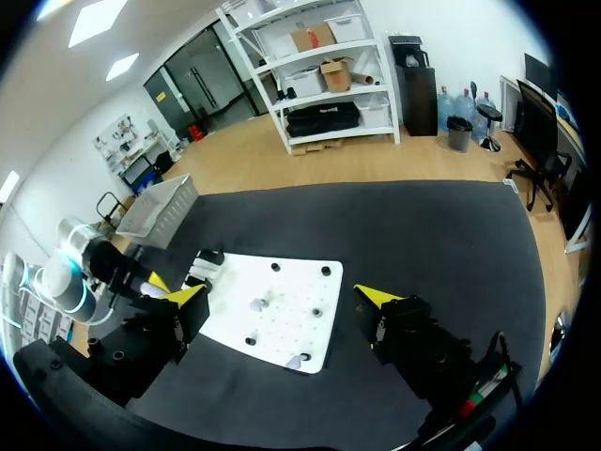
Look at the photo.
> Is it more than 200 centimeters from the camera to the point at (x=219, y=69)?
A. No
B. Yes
B. Yes
